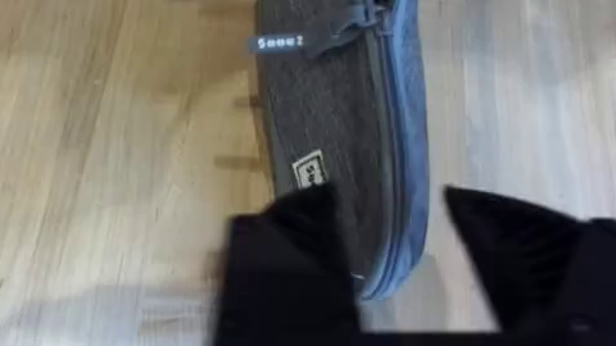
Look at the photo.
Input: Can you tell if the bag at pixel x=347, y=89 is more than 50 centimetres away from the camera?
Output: no
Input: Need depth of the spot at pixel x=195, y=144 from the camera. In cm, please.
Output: approx. 27.7 centimetres
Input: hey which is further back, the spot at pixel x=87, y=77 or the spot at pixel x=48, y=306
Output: the spot at pixel x=87, y=77
